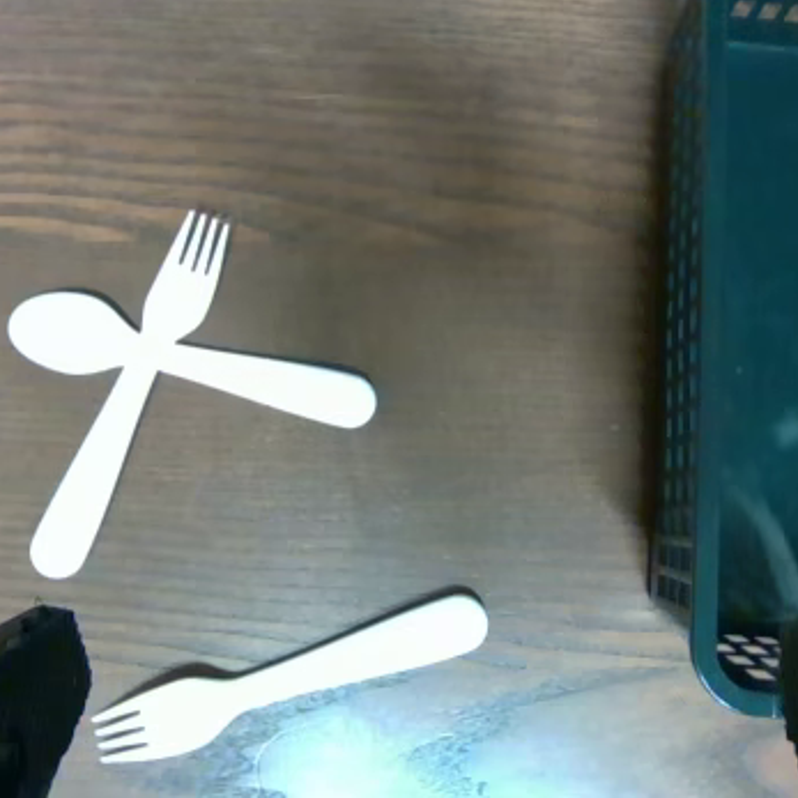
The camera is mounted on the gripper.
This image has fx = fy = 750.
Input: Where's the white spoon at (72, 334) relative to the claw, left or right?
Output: Left
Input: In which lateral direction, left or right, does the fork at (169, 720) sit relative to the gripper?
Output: Left
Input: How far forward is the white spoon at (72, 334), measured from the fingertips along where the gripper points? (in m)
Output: 0.224 m
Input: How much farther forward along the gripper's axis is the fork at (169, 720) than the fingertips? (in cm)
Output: 13.3 cm
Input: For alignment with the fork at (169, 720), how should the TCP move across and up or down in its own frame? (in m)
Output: Left: 0.099 m / down: 0.175 m
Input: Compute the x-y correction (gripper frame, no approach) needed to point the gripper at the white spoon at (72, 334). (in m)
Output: Left: 0.149 m / down: 0.048 m
